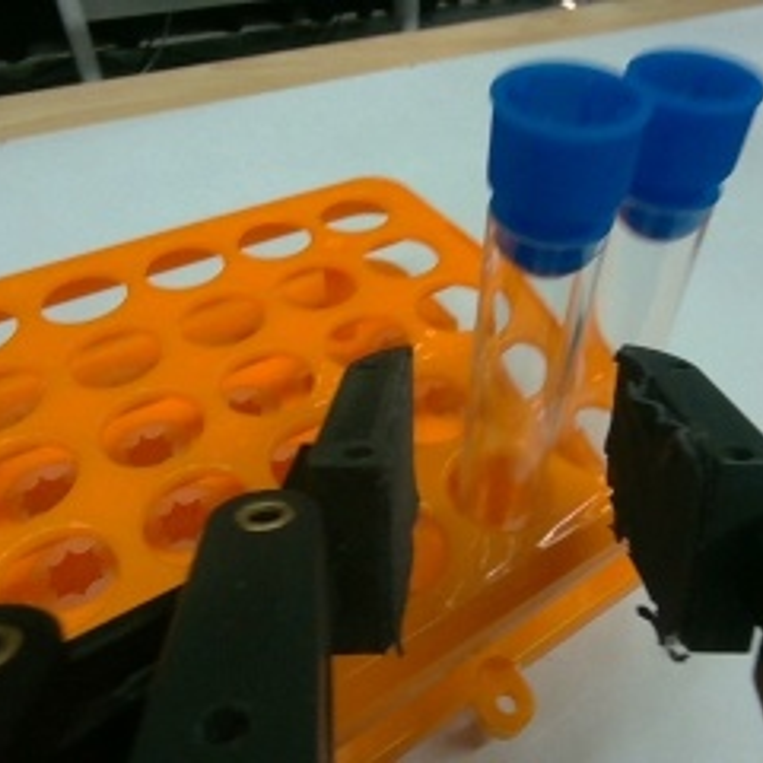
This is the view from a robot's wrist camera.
Operator: how big is the blue cap at x=567, y=208 lengthwise
Reply in plain English.
Robot: It's about 0.9 inches long.
Operator: need width of the blue cap at x=567, y=208
Reply in plain English.
Robot: It measures about 0.6 inches.
Operator: Which has the larger depth value, the blue-capped tube at x=580, y=128 or the orange rack at x=27, y=421? Reply in plain English.
Robot: The orange rack, I'd say.
Operator: Estimate the camera's range to the blue cap at x=567, y=208. Reply in plain English.
Robot: Around 2.8 inches.
